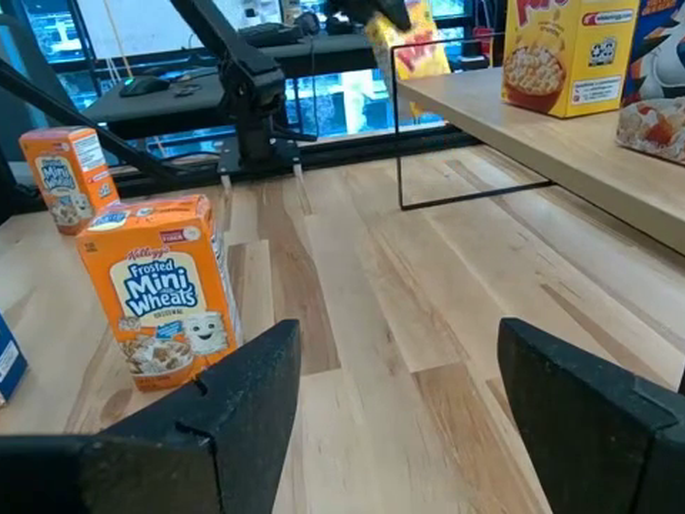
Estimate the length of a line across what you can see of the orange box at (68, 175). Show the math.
Real span ≈ 8.6 cm
Edge pixels: (38, 188), (104, 160)
Span in pixels = √((104 − 38)² + (188 − 160)²) = 72 px
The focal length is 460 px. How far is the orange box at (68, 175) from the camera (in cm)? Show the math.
Depth = focal length × real span / span in pixels = 460 × 8.6 / 72 = 54.9 cm
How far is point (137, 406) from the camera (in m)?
0.311
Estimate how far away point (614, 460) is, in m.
0.064
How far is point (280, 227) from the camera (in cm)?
54.5
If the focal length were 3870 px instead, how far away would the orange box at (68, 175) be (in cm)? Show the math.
Depth = focal length × real span / span in pixels = 3870 × 8.6 / 72 = 462.2 cm
